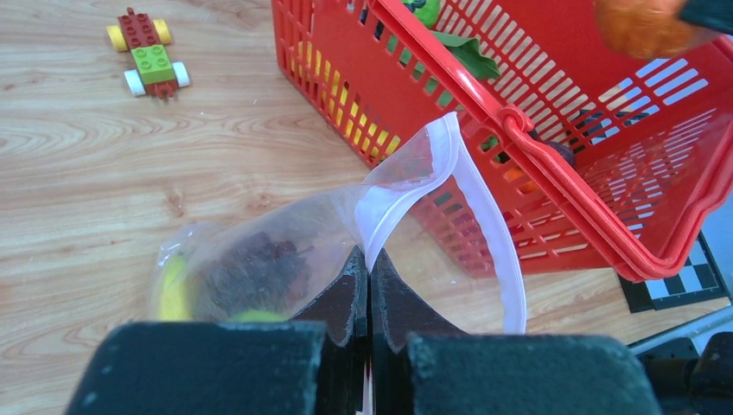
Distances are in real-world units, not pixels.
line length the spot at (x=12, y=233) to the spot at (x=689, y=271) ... 82.3 cm
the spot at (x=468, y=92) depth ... 25.2 cm
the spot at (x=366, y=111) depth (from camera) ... 38.1 cm
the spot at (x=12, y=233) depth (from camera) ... 34.5 cm
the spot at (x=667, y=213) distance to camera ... 29.4 cm
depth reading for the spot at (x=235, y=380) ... 3.1 cm
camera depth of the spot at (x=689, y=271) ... 53.7 cm
